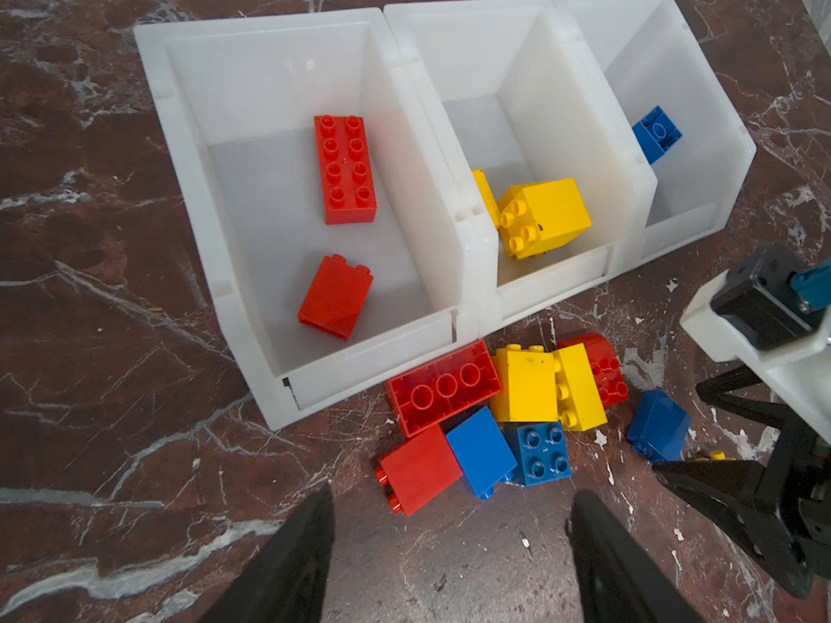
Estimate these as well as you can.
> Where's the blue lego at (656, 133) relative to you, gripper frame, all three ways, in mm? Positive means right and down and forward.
173, -46, 283
